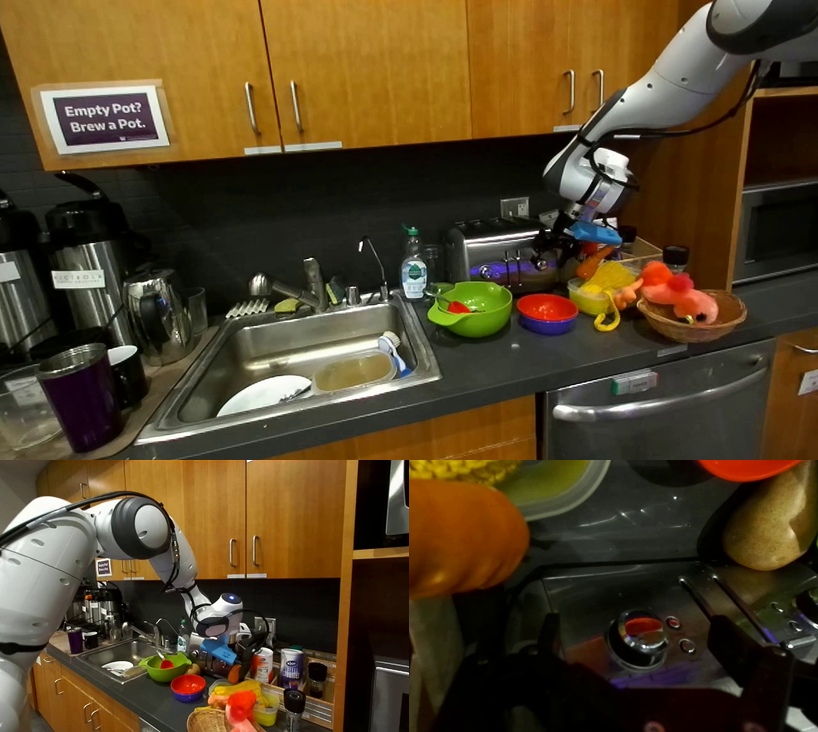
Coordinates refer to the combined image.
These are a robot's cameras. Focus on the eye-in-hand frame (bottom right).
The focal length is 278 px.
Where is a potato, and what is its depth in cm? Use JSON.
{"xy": [766, 528], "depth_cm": 21.6}
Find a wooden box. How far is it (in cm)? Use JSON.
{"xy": [432, 649], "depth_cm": 14.2}
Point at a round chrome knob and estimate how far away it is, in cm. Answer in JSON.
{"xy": [640, 635], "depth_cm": 15.8}
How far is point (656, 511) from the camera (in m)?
0.231
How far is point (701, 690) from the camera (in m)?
0.095
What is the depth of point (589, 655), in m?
0.157
